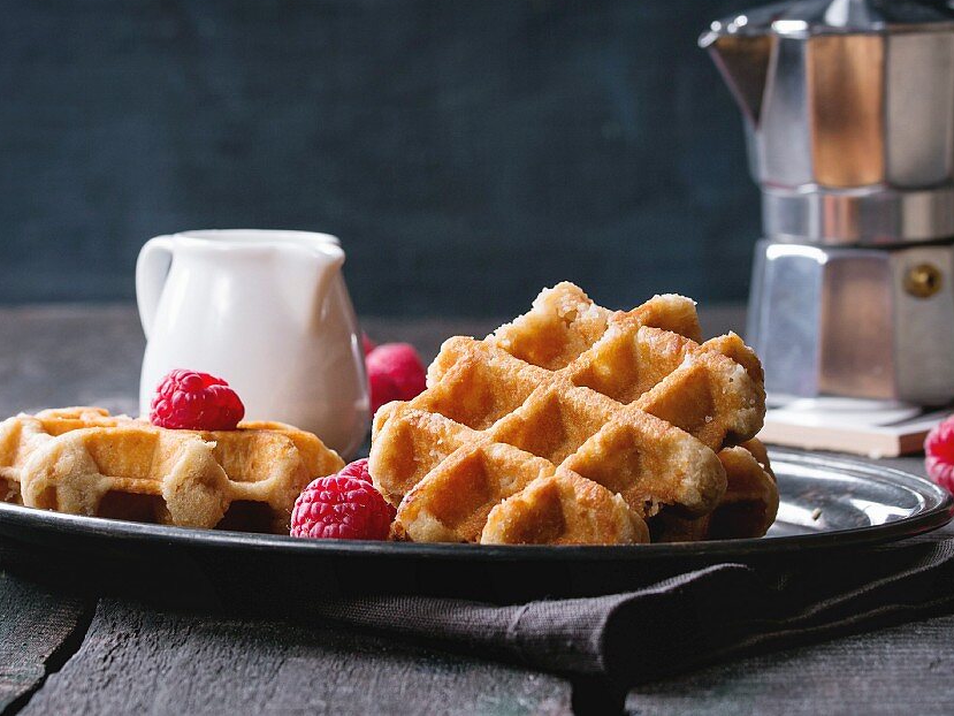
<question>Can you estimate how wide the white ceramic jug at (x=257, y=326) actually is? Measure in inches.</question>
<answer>2.8 in</answer>
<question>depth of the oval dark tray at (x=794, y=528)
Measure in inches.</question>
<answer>22.1 in</answer>
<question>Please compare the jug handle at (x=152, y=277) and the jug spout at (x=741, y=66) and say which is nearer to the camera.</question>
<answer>the jug handle</answer>
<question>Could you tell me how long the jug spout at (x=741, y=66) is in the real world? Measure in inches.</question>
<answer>1.5 in</answer>
